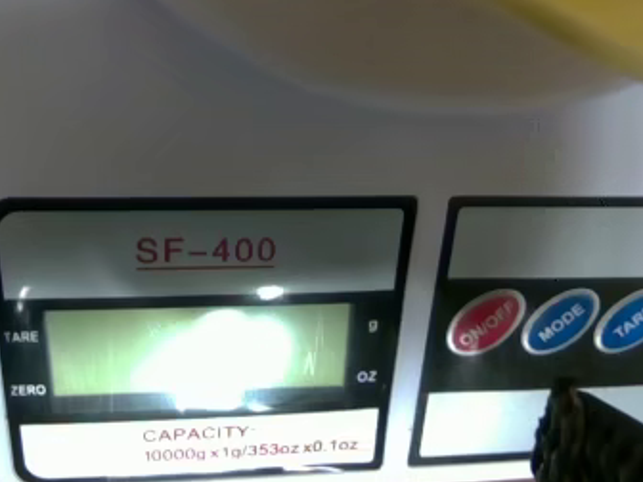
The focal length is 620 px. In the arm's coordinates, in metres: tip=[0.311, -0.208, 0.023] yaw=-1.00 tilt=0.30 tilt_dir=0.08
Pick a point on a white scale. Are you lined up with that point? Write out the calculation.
White scale: pixel (297, 276)
Spot straight below the gripper: (240, 383)
Offset right in the picture ≈ 0.009 m
Offset up in the picture ≈ 0.020 m
Picture right, in the arm's axes = (cos(yaw), sin(yaw)) = (cos(-1.00), sin(-1.00)) = (0.540, -0.841)
Picture up, in the arm's axes = (-sin(yaw), cos(yaw)) = (0.841, 0.540)
Move = offset right · picture right + offset up · picture up = 0.009 · (0.540, -0.841) + 0.020 · (0.841, 0.540) = (0.022, 0.003) m
New position = tip + move = (0.311, -0.208) + (0.022, 0.003) = (0.333, -0.205) m
Length of the move = √(0.022² + 0.003²) = 0.022 m
Lined up (within 0.02 m)? 0.022 ≥ 0.02, so no
